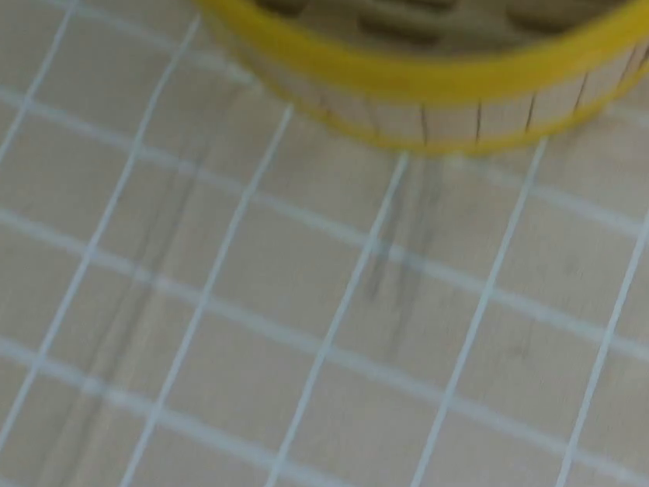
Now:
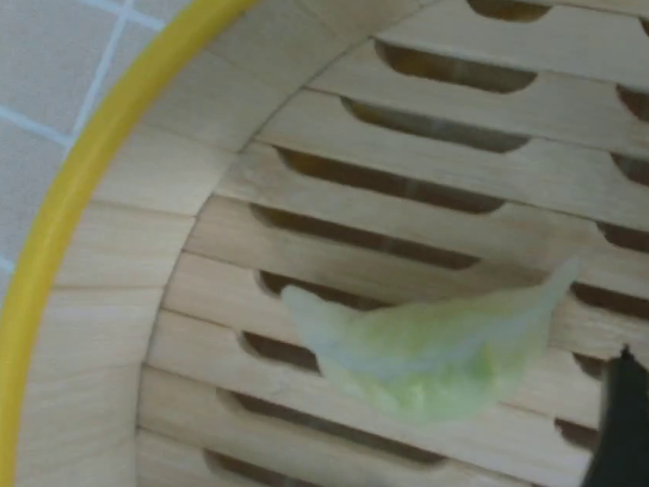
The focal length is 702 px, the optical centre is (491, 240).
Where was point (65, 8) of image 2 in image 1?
out of view
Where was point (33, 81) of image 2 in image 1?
out of view
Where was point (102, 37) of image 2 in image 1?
out of view
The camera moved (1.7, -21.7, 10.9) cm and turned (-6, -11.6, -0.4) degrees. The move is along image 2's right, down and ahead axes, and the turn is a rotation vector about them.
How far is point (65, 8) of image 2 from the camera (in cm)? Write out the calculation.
In image 1: out of view, so can't triangulate
Depth ≈ 19.6 cm
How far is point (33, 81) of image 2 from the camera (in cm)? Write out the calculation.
In image 1: out of view, so can't triangulate
Depth ≈ 19.7 cm
